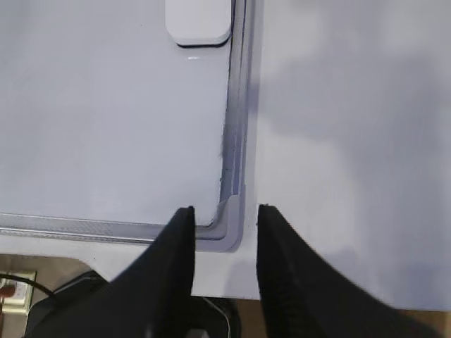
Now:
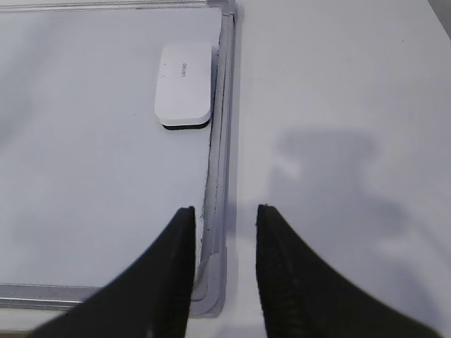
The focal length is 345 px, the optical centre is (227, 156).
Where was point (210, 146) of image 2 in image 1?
[229, 71]
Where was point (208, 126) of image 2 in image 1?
[228, 45]
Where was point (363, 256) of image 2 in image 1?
[383, 199]
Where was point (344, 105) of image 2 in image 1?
[387, 20]
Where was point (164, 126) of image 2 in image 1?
[178, 44]
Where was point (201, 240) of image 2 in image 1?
[220, 179]
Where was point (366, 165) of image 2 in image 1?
[401, 98]
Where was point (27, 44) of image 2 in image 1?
out of view
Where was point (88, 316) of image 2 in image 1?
on the gripper
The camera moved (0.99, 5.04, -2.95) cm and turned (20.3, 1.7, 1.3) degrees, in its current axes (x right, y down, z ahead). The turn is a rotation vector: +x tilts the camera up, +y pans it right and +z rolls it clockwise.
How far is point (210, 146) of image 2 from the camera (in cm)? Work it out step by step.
In image 1: (229, 71)
Lens distortion: small
Without the rotation = (229, 71) rotated by (-20.3, -1.7, -1.3) degrees = (218, 195)
Disparity in y = 195 − 146 = 49 px
Pixels from centre = 195 − 156 = 39 px
Depth = (focal length × move down − pixels from centre × move ahead) ÷ disparity = (345 × 5.04 − 39 × (-2.95)) ÷ 49 = (1738.8 − (-115.05)) ÷ 49 = 1853.85 ÷ 49 = 37.8 cm
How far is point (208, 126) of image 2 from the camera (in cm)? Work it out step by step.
In image 1: (228, 45)
Lens distortion: small
Without the rotation = (228, 45) rotated by (-20.3, -1.7, -1.3) degrees = (217, 171)
Disparity in y = 171 − 126 = 45 px
Pixels from centre = 171 − 156 = 15 px
Depth = (focal length × move down − pixels from centre × move ahead) ÷ disparity = (345 × 5.04 − 15 × (-2.95)) ÷ 45 = (1738.8 − (-44.25)) ÷ 45 = 1783.05 ÷ 45 = 39.6 cm
